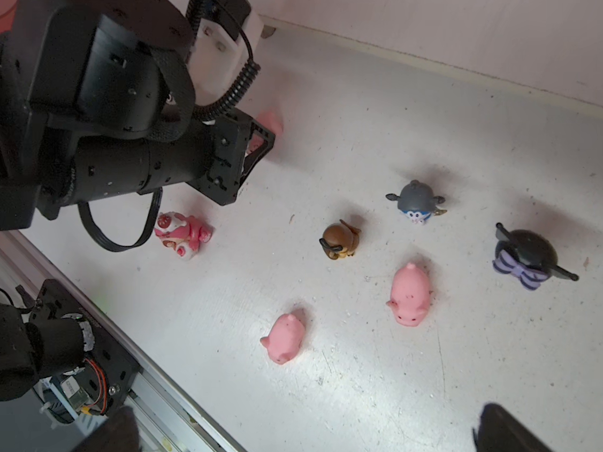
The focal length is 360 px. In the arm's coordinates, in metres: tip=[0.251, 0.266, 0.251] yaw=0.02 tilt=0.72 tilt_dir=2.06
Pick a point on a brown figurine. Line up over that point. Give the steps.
Brown figurine: pixel (339, 240)
Where the gripper would land: (410, 328)
Error right in the picture ≈ -0.052 m
Error up in the picture ≈ 0.070 m
Picture right, in the arm's axes = (cos(yaw), sin(yaw)) = (cos(0.02), sin(0.02)) = (1.000, 0.020)
Picture up, in the arm's axes = (-sin(yaw), cos(yaw)) = (-0.020, 1.000)
Move = error right · picture right + error up · picture up = -0.052 · (1.000, 0.020) + 0.070 · (-0.020, 1.000) = (-0.053, 0.069) m
Goal = tip + move = (0.251, 0.266) + (-0.053, 0.069) = (0.198, 0.335) m
Distance to move = √((-0.053)² + 0.069²) = 0.087 m
Lined up to begin with (within 0.02 m)? 0.087 ≥ 0.02, so no
